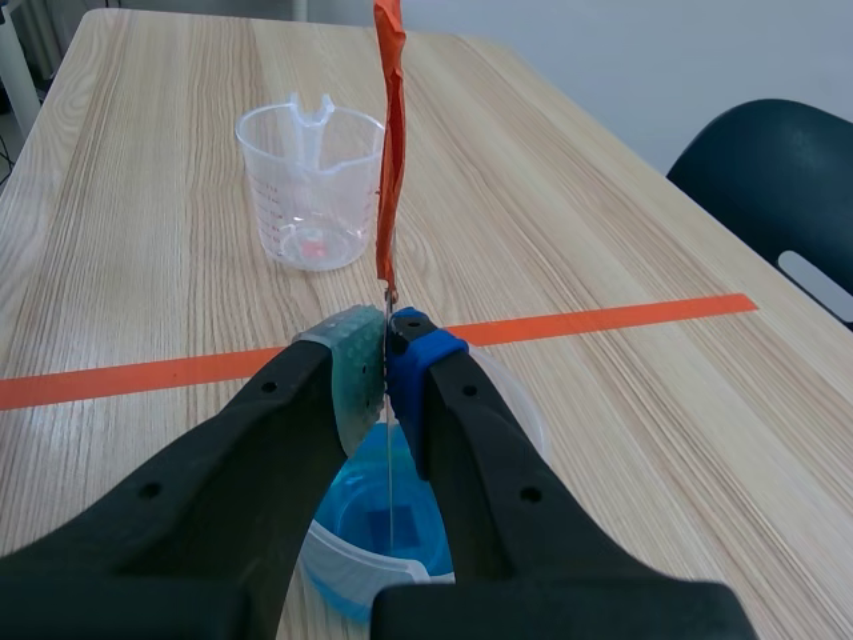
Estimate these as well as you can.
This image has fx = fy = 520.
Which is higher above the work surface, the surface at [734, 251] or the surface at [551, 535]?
surface at [551, 535]

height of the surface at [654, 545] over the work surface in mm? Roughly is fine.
0

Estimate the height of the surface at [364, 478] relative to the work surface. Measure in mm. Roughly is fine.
27

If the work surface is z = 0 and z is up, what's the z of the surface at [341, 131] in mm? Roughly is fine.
70

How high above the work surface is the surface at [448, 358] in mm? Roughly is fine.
157

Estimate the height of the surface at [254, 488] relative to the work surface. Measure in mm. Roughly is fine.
155

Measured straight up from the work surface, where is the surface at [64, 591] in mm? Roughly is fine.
177

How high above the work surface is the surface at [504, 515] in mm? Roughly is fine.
171

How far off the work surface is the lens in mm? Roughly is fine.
229

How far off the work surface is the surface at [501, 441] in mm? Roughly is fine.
167

